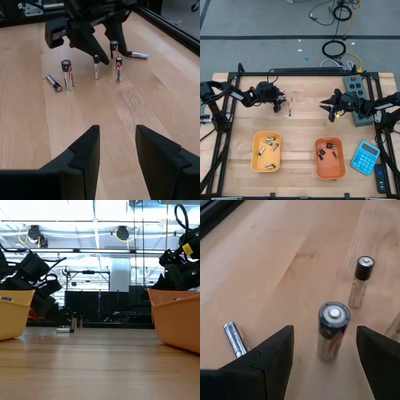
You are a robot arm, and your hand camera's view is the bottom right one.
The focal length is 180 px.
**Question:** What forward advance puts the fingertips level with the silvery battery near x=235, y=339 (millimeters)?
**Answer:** 6 millimeters.

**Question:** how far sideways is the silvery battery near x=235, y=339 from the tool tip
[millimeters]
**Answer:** Left: 60 millimeters.

